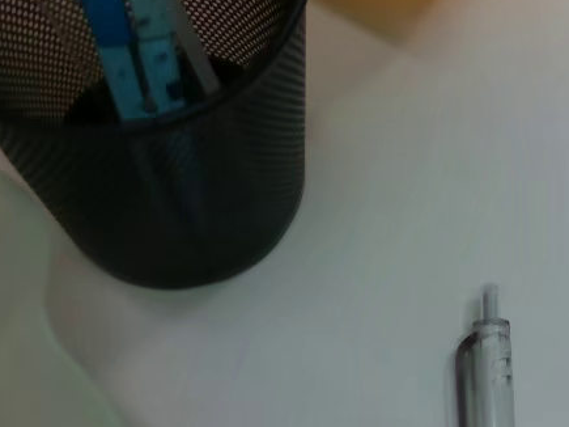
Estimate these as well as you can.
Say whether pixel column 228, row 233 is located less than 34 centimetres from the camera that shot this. Yes
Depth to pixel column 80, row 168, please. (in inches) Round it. Looks like 7 inches.
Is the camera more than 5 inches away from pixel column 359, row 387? Yes
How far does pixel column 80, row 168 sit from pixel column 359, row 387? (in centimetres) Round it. approx 11 centimetres
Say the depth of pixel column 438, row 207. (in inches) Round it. Close to 10 inches.
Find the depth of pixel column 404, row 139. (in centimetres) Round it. Roughly 27 centimetres from the viewpoint.
